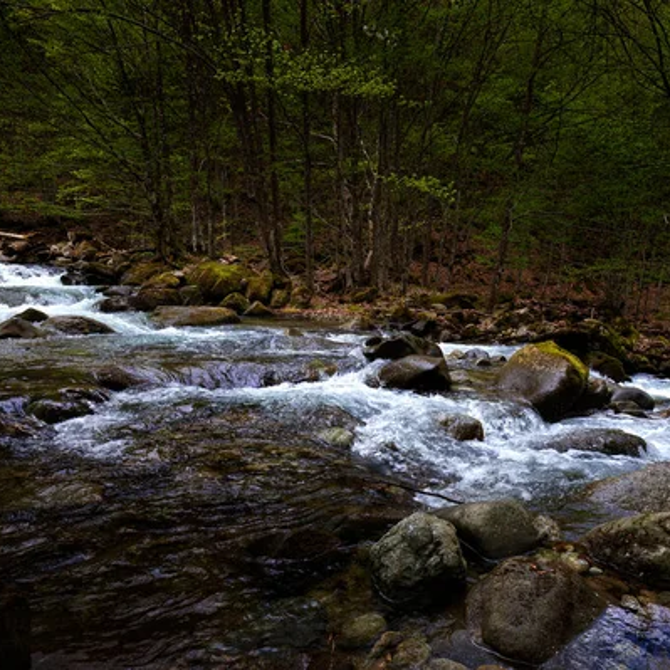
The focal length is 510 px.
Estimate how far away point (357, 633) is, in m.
2.750
